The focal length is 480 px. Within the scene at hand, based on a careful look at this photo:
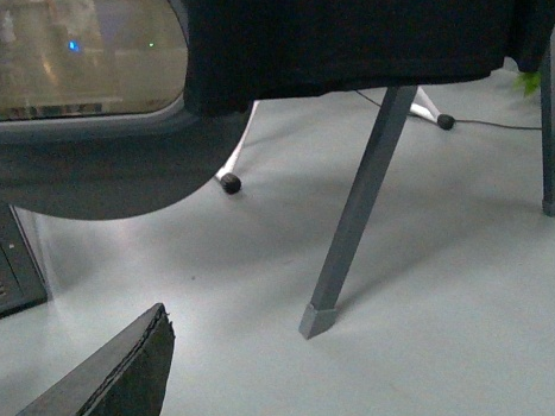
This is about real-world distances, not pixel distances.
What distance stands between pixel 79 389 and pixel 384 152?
0.604m

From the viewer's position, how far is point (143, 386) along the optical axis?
0.088 meters

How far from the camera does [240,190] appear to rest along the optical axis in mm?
1247

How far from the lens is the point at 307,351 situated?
2.561 feet

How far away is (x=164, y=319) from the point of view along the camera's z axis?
0.322 ft

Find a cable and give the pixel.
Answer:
(497, 125)

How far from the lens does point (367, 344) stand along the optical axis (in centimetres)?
78.2

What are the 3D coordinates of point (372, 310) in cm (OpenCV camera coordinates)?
(17.2, 18.6, 84.6)

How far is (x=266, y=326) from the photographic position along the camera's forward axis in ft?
2.744

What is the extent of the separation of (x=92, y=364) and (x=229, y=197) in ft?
3.758

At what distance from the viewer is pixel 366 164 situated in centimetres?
65.7

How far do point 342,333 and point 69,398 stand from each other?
76.9cm

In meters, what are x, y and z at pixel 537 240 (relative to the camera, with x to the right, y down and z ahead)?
(0.566, 0.071, 0.985)

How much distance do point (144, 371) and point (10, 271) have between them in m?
0.930

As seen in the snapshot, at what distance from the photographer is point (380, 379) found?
2.365ft
